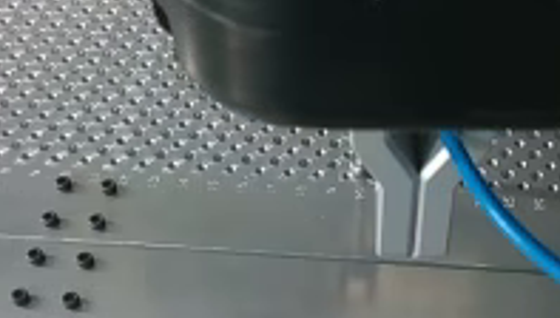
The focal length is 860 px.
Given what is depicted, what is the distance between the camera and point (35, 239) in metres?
0.559

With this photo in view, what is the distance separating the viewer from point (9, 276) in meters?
0.541

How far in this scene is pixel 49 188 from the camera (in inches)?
23.15

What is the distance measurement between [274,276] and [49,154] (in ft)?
0.618

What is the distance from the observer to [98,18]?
2.332 ft

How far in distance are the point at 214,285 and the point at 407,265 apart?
0.120 metres

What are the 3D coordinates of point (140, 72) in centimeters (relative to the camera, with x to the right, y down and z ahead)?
(-10.4, -6.5, 66.5)

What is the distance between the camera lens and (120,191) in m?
0.584

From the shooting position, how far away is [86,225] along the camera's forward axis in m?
0.565

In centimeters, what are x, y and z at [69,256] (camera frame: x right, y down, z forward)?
(-13.0, 6.1, 54.9)

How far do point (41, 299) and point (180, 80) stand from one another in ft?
0.671

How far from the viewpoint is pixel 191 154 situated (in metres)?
0.606

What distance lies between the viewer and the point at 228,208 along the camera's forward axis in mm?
570

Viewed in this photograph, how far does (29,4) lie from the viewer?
2.378ft

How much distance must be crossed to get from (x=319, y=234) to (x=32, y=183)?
19.7 centimetres

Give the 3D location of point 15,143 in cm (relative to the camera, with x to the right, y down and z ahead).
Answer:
(-18.2, -1.0, 61.8)
